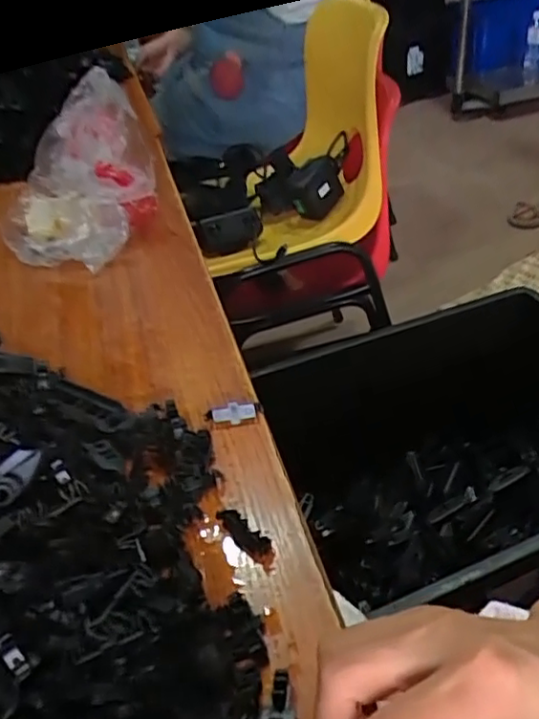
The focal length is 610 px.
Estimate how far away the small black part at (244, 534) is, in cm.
31.5
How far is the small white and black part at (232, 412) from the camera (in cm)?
38.2
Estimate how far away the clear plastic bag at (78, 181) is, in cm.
55.4
